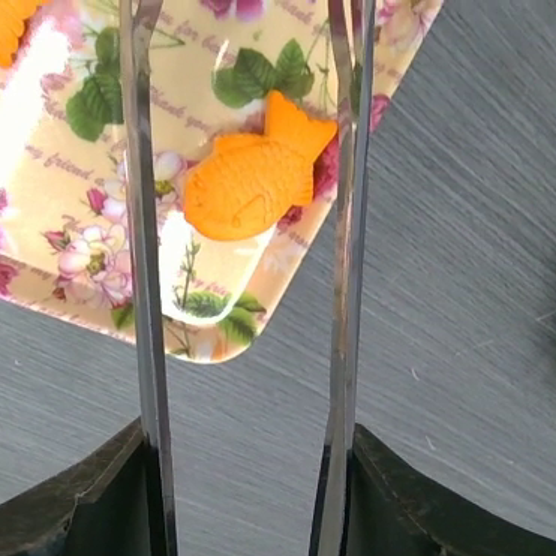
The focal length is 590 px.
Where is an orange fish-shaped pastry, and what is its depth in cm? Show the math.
Location: (252, 168)
Opposite edges: (193, 227), (323, 118)
Span in the image = √((323 − 193)² + (227 − 118)²) = 170 px
Real span ≈ 6.1 cm
Distance = focal length × real span ÷ span in the image = 590 × 6.1 ÷ 170 = 21.2 cm
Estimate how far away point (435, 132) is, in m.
0.235
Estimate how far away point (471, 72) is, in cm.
22.7
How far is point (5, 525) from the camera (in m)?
0.078
